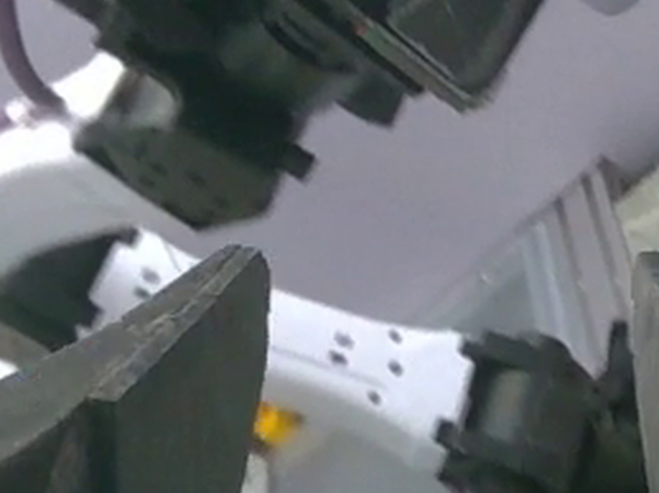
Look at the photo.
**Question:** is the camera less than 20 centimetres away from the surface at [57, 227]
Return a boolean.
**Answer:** False

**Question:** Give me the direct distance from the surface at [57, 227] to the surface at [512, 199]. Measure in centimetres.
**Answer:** 47.2

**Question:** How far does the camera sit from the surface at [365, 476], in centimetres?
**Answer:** 91.2

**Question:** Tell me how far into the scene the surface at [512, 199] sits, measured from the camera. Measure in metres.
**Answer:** 0.876

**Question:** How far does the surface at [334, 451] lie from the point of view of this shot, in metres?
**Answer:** 0.971

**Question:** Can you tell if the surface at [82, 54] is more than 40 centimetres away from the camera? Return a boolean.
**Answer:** True

